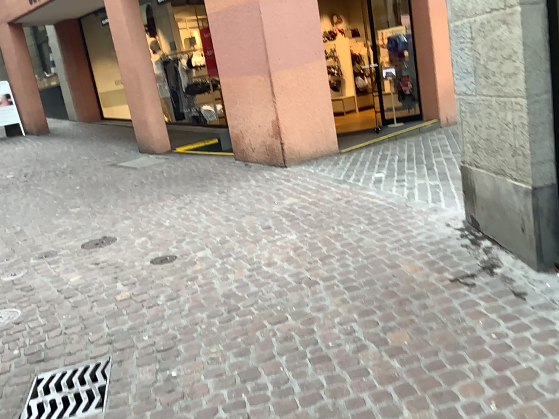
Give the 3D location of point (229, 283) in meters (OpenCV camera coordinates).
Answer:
(-0.31, 0.46, 3.80)

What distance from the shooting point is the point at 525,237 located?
3277 mm

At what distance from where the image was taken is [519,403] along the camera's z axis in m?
2.18

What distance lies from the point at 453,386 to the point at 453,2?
2340 millimetres

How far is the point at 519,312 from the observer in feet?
9.32

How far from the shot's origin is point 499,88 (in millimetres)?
3265

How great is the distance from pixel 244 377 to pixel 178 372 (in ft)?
1.16

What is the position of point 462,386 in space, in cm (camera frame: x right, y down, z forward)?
(71, 69, 234)

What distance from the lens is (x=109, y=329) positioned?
3439 mm

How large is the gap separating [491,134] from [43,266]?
3381 millimetres

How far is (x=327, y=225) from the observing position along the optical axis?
179 inches

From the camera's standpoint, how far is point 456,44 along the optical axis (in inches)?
146

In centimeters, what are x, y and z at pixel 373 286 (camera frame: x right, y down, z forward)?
(53, 43, 340)

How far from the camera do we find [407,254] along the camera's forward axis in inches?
149

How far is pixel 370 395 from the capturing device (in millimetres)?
2395
